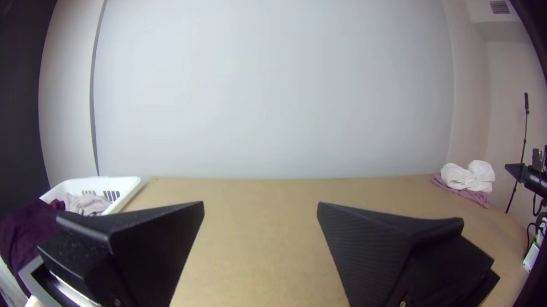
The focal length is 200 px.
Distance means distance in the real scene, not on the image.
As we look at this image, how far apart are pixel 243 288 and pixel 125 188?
454mm

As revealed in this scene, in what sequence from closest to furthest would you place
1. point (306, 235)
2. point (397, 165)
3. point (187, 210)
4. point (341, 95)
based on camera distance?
point (187, 210) → point (306, 235) → point (341, 95) → point (397, 165)

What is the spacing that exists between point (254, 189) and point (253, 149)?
0.221 metres

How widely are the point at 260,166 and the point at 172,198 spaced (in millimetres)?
360

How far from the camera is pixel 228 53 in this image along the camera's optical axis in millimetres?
592

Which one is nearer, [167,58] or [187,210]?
[187,210]

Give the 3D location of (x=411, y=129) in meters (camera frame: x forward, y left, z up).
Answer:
(0.726, -0.720, 0.133)

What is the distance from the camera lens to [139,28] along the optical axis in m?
0.526

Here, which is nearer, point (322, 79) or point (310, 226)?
point (310, 226)

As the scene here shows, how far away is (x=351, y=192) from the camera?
0.493m

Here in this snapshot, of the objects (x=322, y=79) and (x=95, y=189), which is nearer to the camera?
(x=95, y=189)

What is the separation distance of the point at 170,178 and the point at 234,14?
0.588 metres

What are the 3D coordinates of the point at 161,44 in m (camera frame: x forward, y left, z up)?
(0.558, 0.353, 0.408)

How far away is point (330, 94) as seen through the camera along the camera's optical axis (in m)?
0.657

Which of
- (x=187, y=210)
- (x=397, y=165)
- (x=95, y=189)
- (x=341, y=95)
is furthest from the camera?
(x=397, y=165)

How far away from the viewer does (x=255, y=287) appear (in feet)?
0.680

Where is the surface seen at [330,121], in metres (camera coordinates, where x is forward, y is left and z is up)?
(0.682, -0.258, 0.132)

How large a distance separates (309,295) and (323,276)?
4.2 centimetres

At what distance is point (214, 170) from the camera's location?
2.257ft

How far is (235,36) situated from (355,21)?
490mm

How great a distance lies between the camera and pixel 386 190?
19.93 inches

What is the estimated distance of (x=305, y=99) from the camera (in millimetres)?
654

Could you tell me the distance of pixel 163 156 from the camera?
0.658 metres
